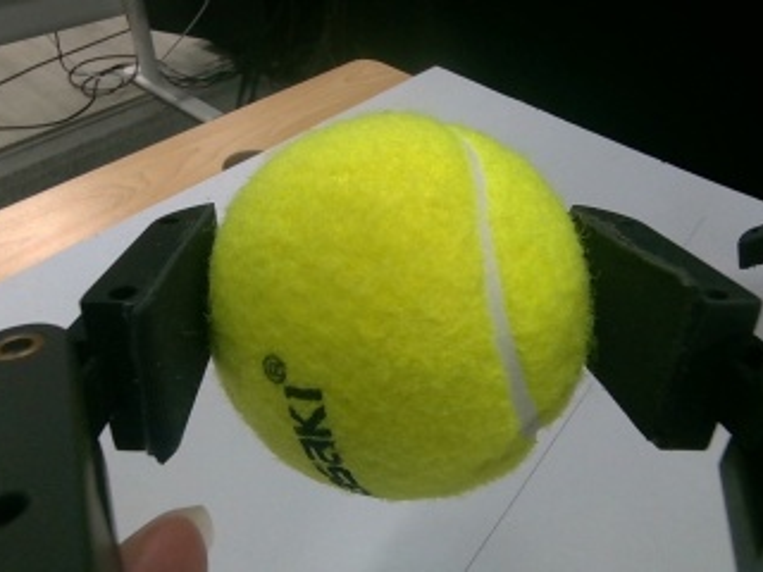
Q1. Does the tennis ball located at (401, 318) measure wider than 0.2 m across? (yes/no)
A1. no

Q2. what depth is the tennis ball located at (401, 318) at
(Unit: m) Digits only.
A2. 0.074

